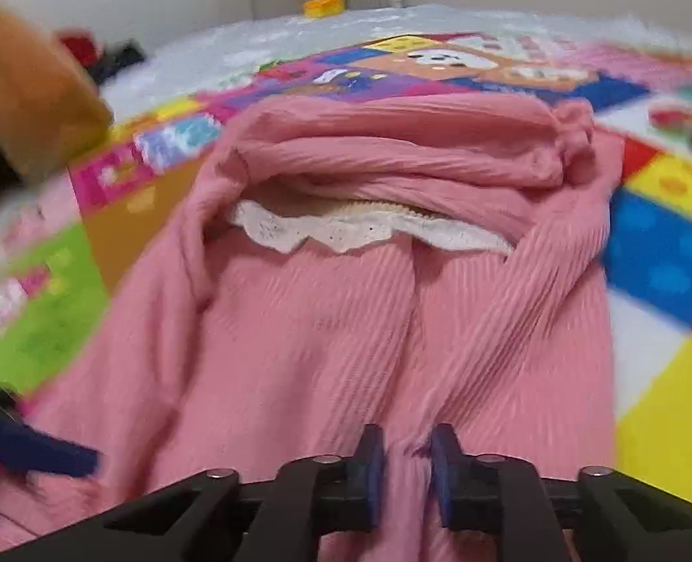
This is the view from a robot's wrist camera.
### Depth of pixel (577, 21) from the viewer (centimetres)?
91.1

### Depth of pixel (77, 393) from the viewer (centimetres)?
19.0

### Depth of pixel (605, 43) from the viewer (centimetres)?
69.0

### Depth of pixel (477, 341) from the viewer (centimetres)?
16.3

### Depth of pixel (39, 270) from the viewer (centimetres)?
31.7

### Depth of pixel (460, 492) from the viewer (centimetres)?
8.8

